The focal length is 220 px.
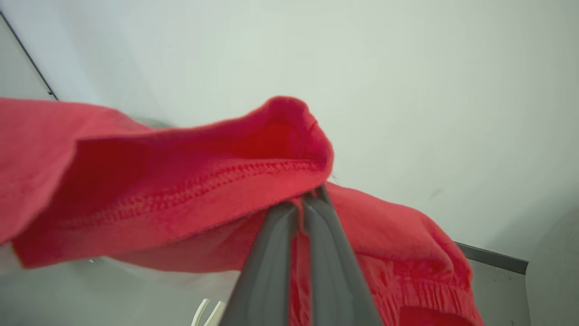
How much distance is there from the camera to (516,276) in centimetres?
47.7
